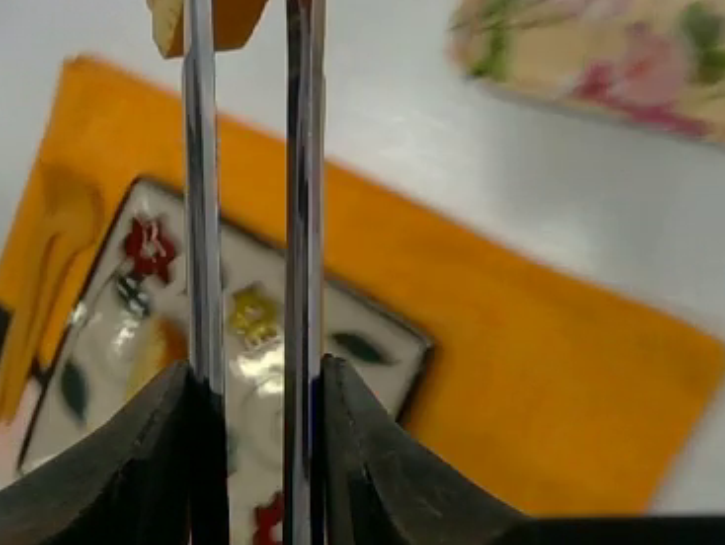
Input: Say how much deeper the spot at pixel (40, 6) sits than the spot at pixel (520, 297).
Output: 6.1 in
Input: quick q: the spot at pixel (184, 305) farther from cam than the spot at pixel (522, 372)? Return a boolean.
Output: true
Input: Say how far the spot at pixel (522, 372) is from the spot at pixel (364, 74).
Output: 6.6 in
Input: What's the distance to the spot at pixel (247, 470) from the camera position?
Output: 16.1 in
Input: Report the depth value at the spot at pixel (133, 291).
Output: 17.5 in
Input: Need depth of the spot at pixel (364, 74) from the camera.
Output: 15.8 in
